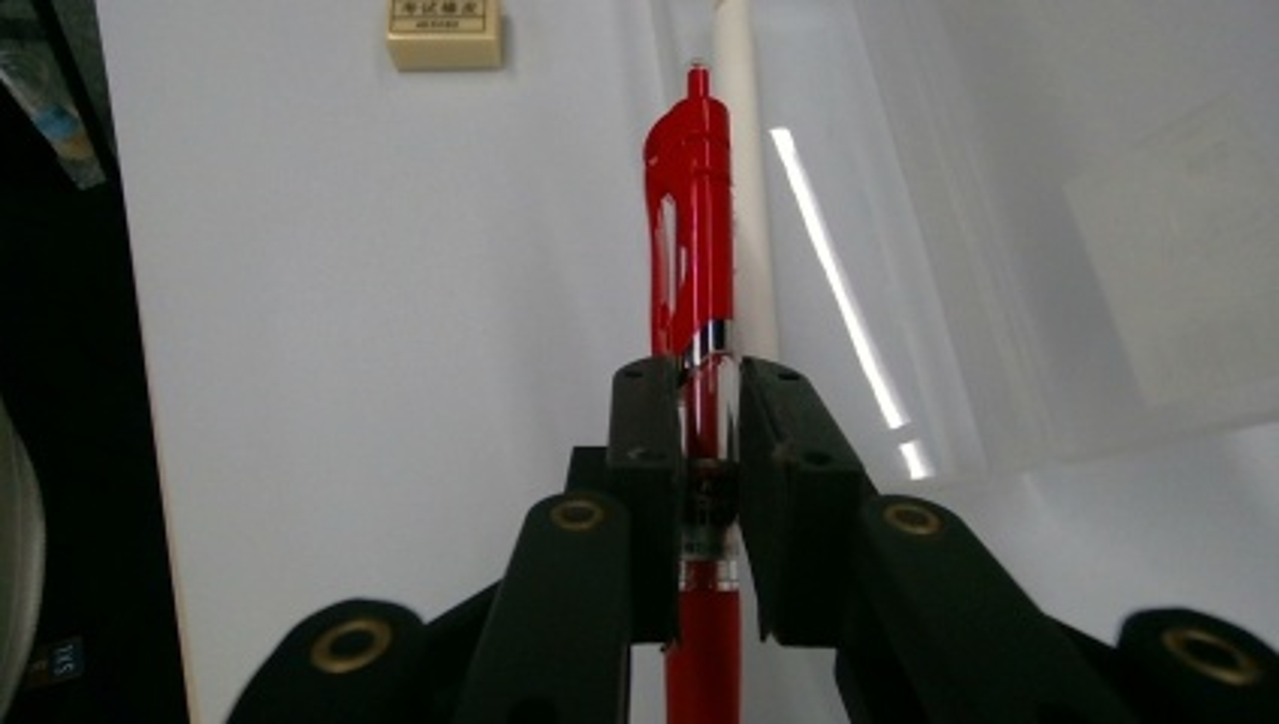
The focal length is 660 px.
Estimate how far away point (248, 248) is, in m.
0.178
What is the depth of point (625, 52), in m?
0.205
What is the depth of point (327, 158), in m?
0.188
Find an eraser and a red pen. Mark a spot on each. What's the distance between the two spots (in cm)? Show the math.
Eraser: pixel (444, 34), depth ≈ 18.9 cm
Red pen: pixel (692, 227), depth ≈ 9.4 cm
Difference in the image plane ≈ 9.9 cm
Depth difference = 18.9 − 9.4 = 9.5 cm
Distance = √(difference in the image plane² + depth difference²) = √(9.9² + 9.5²) = 13.7 cm
